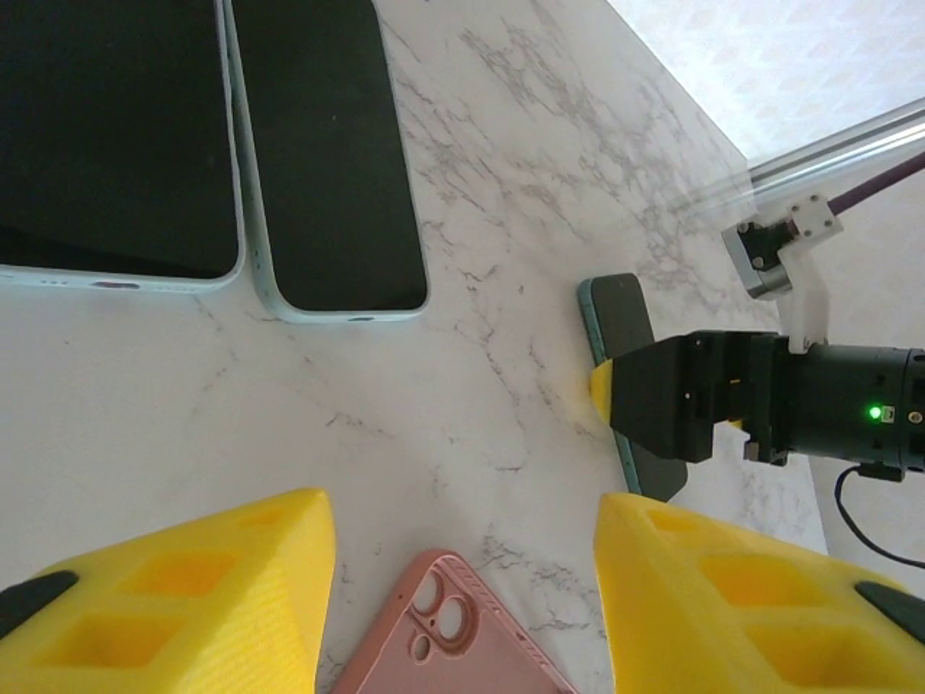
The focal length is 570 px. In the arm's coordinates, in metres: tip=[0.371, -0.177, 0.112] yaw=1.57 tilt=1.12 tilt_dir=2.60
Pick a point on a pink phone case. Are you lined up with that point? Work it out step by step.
Pink phone case: pixel (425, 651)
Where the gripper would land, going straight down: (208, 534)
Offset right in the image ≈ 0.086 m
Offset up in the image ≈ -0.037 m
Image right, in the arm's axes = (cos(yaw), sin(yaw)) = (cos(1.57), sin(1.57)) = (0.001, 1.000)
Image up, in the arm's axes = (-sin(yaw), cos(yaw)) = (-1.000, 0.001)
Move = offset right × image right + offset up × image up = 0.086 × (0.001, 1.000) + (-0.037) × (-1.000, 0.001) = (0.037, 0.086) m
Goal = tip + move = (0.371, -0.177) + (0.037, 0.086) = (0.408, -0.091) m
Distance to move = √(0.037² + 0.086²) = 0.094 m
Lined up (within 0.02 m)? 0.094 ≥ 0.02, so no
